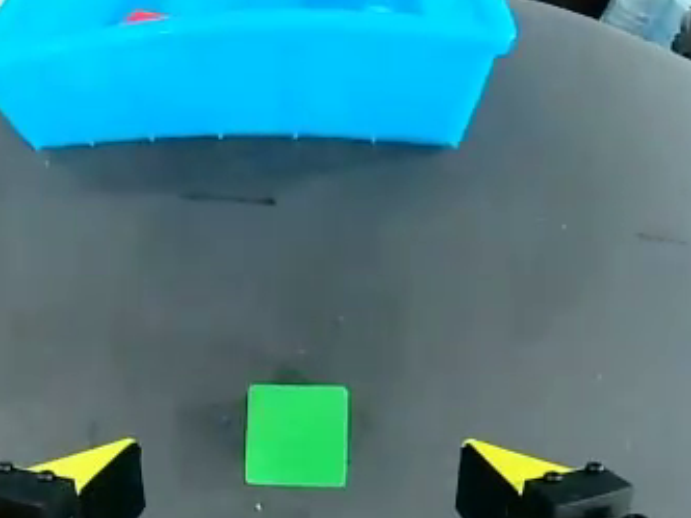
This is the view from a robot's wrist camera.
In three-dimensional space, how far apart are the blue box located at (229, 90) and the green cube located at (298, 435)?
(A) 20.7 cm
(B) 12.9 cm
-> (B)
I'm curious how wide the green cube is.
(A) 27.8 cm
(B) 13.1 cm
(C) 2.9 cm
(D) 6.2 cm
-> (C)
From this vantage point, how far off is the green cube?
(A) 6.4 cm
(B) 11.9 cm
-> (B)
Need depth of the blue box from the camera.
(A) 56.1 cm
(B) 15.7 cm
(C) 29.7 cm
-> (B)
